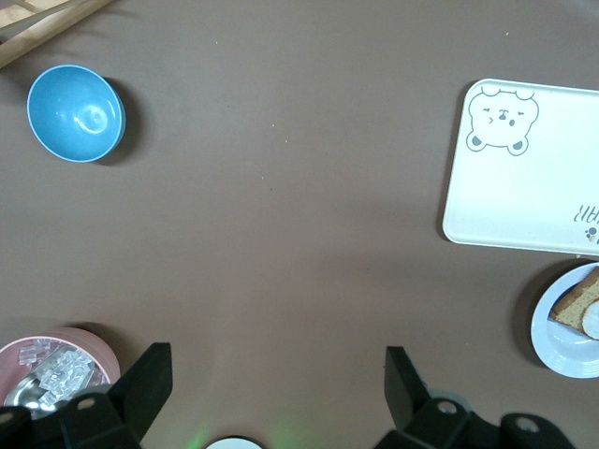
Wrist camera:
how far apart the spot at (x=575, y=153) and the spot at (x=576, y=130)
Measure in centimetres. 3.8 centimeters
Work out how far the spot at (x=474, y=93) is from the spot at (x=317, y=157). Measure in centimetres. 26.8 centimeters
What's the range from the camera to the spot at (x=575, y=153) in centimetres? 59.7 centimeters
Distance of the spot at (x=576, y=130) from the lens in centimetres? 58.9 centimeters
Measure the straight-line distance from the spot at (x=351, y=387) to the spot at (x=327, y=309). Measure in centimetres. 16.6 centimeters
closer one? the spot at (x=351, y=387) / the spot at (x=474, y=93) the spot at (x=474, y=93)
Work out how far the spot at (x=327, y=309) is from the camera's viewpoint. Measure in centimetres. 64.5 centimeters
